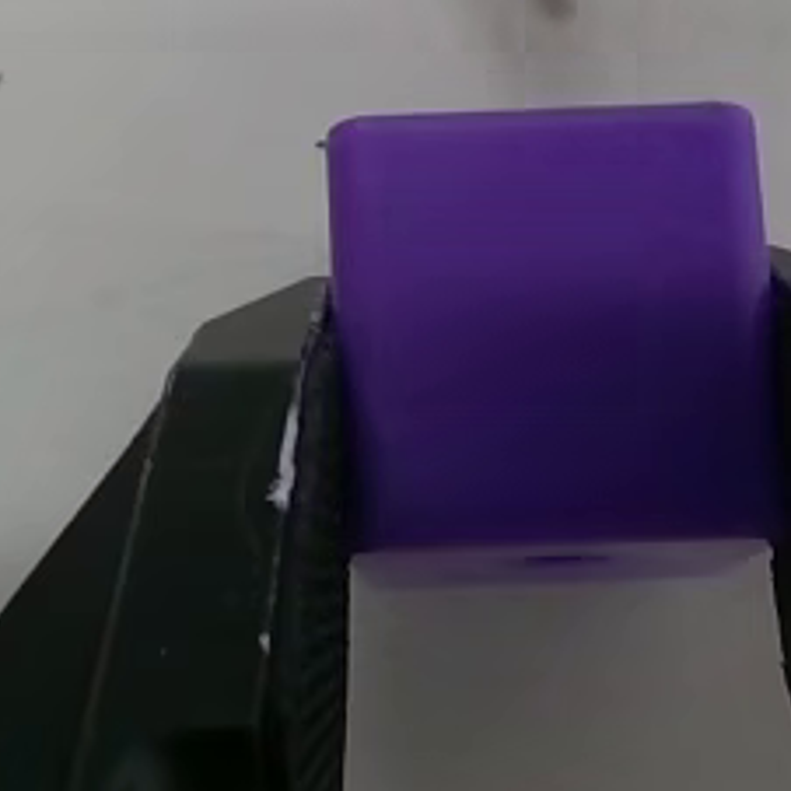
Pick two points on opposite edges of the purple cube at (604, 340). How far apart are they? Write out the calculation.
True size ≈ 2.6 cm
Edges: (343, 353), (769, 332)
Size in the image = √((769 - 343)² + (353 - 332)²) = 427 px
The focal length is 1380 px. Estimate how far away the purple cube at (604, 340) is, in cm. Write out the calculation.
Depth = focal length · true size / size in the image = 1380 · 2.6 / 427 = 8.4 cm
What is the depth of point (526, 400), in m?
0.083
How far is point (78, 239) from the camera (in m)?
0.109
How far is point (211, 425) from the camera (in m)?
0.072
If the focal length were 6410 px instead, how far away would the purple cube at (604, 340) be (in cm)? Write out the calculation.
Depth = focal length · true size / size in the image = 6410 · 2.6 / 427 = 39.0 cm
